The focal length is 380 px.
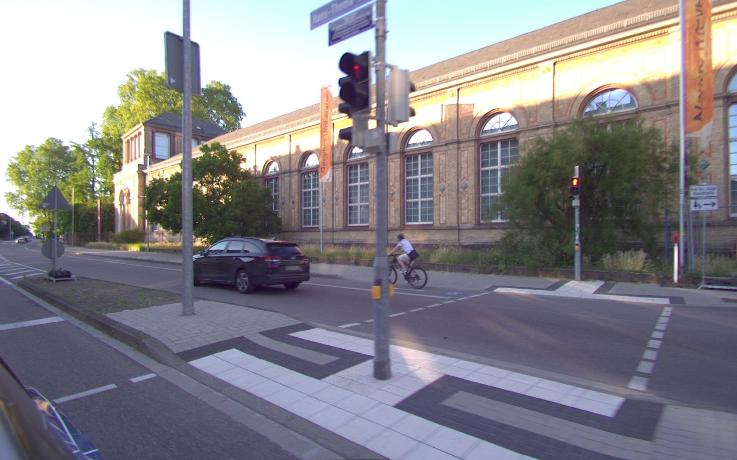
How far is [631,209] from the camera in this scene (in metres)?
14.5

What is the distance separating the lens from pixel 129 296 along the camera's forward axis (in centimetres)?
834

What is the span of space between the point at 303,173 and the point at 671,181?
22977 mm

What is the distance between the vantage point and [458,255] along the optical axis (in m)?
15.3

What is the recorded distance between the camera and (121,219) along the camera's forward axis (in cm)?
5536

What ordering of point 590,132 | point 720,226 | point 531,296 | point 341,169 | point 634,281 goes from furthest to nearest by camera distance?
point 341,169, point 720,226, point 590,132, point 634,281, point 531,296

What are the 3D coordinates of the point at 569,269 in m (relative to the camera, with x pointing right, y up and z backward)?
(6.69, -1.28, -12.38)

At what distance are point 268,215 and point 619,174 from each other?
23.1 meters

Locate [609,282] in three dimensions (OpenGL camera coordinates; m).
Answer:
(7.39, -1.58, -11.46)

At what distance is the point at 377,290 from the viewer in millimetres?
11341

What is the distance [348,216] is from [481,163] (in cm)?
1017

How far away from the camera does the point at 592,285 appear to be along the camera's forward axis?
11077mm

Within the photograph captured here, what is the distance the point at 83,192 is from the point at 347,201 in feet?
180

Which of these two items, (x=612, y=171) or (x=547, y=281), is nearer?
(x=547, y=281)

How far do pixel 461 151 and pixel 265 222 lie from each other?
51.2 ft

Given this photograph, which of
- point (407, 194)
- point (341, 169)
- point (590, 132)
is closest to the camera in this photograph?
point (590, 132)

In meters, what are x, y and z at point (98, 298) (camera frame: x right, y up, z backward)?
(-5.63, -1.44, -8.16)

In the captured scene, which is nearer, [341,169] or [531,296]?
[531,296]

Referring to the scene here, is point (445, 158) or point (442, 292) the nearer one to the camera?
point (442, 292)

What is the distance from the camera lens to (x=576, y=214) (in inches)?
464

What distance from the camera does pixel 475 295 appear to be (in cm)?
1017

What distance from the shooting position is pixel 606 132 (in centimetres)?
1176

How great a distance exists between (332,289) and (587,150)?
908 cm
